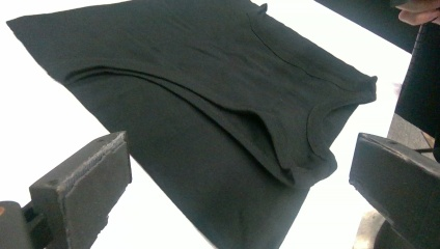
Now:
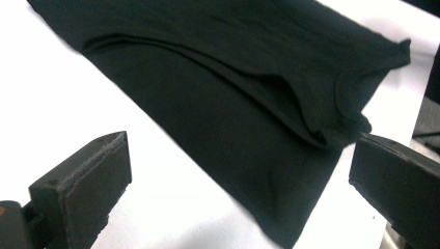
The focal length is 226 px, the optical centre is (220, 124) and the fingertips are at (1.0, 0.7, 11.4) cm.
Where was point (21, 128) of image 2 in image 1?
out of view
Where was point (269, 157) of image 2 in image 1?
[241, 193]
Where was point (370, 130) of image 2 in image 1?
[336, 167]
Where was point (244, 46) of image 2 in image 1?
[224, 78]
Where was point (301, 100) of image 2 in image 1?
[274, 136]
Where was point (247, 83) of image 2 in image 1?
[224, 117]
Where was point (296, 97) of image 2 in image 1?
[269, 132]
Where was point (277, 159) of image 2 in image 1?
[249, 196]
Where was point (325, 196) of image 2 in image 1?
[291, 234]
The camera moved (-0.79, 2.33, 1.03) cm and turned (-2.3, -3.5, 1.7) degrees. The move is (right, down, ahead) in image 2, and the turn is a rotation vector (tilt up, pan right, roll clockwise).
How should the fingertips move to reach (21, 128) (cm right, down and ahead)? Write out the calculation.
In image 1: out of view, so can't triangulate
Estimated depth ~ 15.0 cm
Right of the camera = (x - centre x) * depth / focal length = (21 - 220) * 15.0 / 226 = -13.2 cm
Down from the camera = (y - centre y) * depth / focal length = (128 - 124) * 15.0 / 226 = 0.3 cm
Offset = (right, down, depth) - fingertips = (-13.2, 0.3, 15.0) - (1.0, 0.7, 11.4) = (-14.2, -0.4, 3.6) cm
Would closing now pinch that exact spot? no
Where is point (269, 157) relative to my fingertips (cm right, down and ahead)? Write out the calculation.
In image 1: (241, 193)
Lens distortion: small
With the camera's turn undone = (241, 193) rotated by (2.3, 3.5, -1.7) degrees = (257, 183)
Parallax in y = 183 - 157 = 26 px
Pixels from centre = 183 - 124 = 59 px
Depth = (focal length * move down - pixels from centre * move ahead) / parallax = (226 * 2.33 - 59 * 1.03) / 26 = (526.58 - 60.77) / 26 = 465.81 / 26 = 17.9 cm
Right of the camera = (x - centre x) * depth / focal length = (269 - 220) * 17.9 / 226 = 3.9 cm
Down from the camera = (y - centre y) * depth / focal length = (157 - 124) * 17.9 / 226 = 2.6 cm
Offset = (right, down, depth) - fingertips = (3.9, 2.6, 17.9) - (1.0, 0.7, 11.4) = (2.9, 1.9, 6.5) cm
Would closing now pinch that exact spot? no
